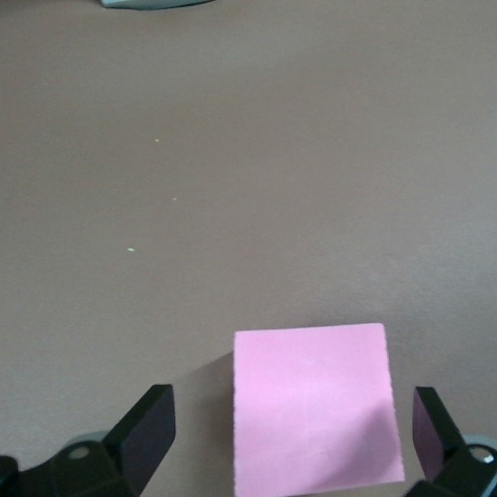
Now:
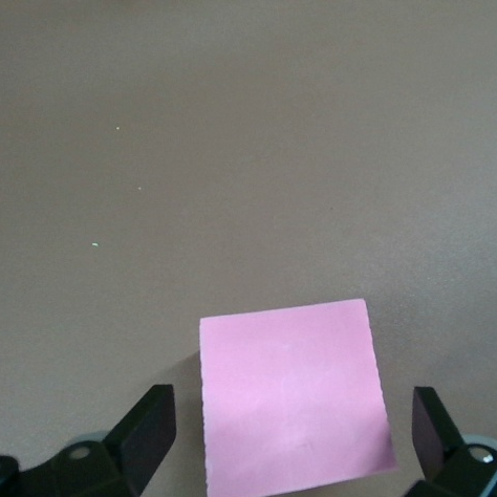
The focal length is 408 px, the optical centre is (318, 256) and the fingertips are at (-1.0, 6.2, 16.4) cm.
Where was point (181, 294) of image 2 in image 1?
[209, 301]
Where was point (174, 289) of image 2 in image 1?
[202, 297]
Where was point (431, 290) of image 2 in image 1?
[439, 314]
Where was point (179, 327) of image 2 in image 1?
[205, 333]
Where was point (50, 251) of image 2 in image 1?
[89, 253]
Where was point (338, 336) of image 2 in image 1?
[357, 356]
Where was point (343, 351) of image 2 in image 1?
[361, 370]
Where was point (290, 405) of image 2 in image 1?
[312, 417]
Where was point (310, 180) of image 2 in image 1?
[333, 202]
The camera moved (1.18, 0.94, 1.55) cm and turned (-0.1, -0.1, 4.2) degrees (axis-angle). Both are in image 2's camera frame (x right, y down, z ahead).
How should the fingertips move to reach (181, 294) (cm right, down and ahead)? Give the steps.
Match in image 1: (209, 301)
Lens distortion: small
Corrected for the turn = (209, 301) rotated by (0.1, 0.1, -4.2) degrees = (213, 308)
Shift in x = 213 − 181 = 32 px
Pixels from centre = 213 − 318 = -105 px
Depth = (focal length × move right − pixels from centre × move ahead) ÷ shift = (408 × 1.18 − (-105) × 1.55) ÷ 32 = (481.44 − (-162.75)) ÷ 32 = 644.19 ÷ 32 = 20.1 cm
Right of the camera = (x − centre x) × depth ÷ focal length = (181 − 318) × 20.1 ÷ 408 = -6.7 cm
Down from the camera = (y − centre y) × depth ÷ focal length = (294 − 256) × 20.1 ÷ 408 = 1.9 cm
From the fingertips = (right, down, depth) − fingertips = (-6.7, 1.9, 20.1) − (-1.0, 6.2, 16.4) = (-5.7, -4.3, 3.7) cm
Between the fingers? no
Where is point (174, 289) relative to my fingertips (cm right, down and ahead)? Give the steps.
Match in image 1: (202, 297)
Lens distortion: small
Corrected for the turn = (202, 297) rotated by (0.1, 0.1, -4.2) degrees = (206, 305)
Shift in x = 206 − 174 = 32 px
Pixels from centre = 206 − 318 = -112 px
Depth = (focal length × move right − pixels from centre × move ahead) ÷ shift = (408 × 1.18 − (-112) × 1.55) ÷ 32 = (481.44 − (-173.6)) ÷ 32 = 655.04 ÷ 32 = 20.5 cm
Right of the camera = (x − centre x) × depth ÷ focal length = (174 − 318) × 20.5 ÷ 408 = -7.2 cm
Down from the camera = (y − centre y) × depth ÷ focal length = (289 − 256) × 20.5 ÷ 408 = 1.7 cm
From the fingertips = (right, down, depth) − fingertips = (-7.2, 1.7, 20.5) − (-1.0, 6.2, 16.4) = (-6.2, -4.5, 4.1) cm
Between the fingers? no
